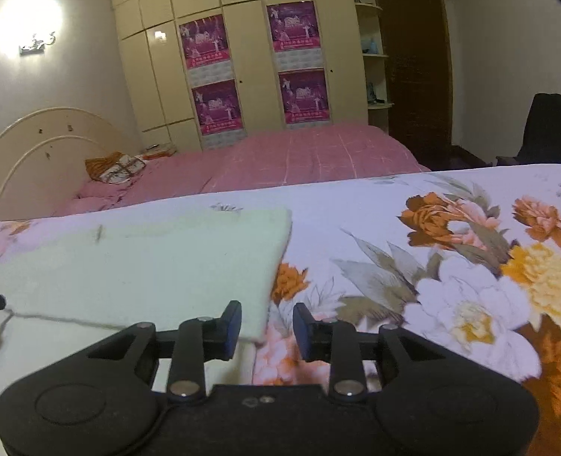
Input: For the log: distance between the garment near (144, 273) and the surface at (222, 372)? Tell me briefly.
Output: From the garment near (144, 273) to the surface at (222, 372) it is 15.7 centimetres.
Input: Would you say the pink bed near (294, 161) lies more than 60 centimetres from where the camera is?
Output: Yes
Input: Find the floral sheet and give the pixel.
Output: (425, 280)
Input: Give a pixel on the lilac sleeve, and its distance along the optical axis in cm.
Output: The camera can't see the lilac sleeve from here.
